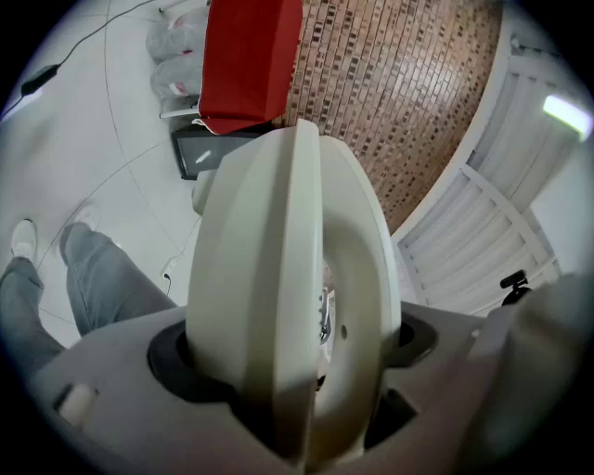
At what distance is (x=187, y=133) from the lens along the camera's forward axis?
21.96 inches

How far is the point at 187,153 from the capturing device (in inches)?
26.71

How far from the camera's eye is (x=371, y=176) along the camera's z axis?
1.02 meters
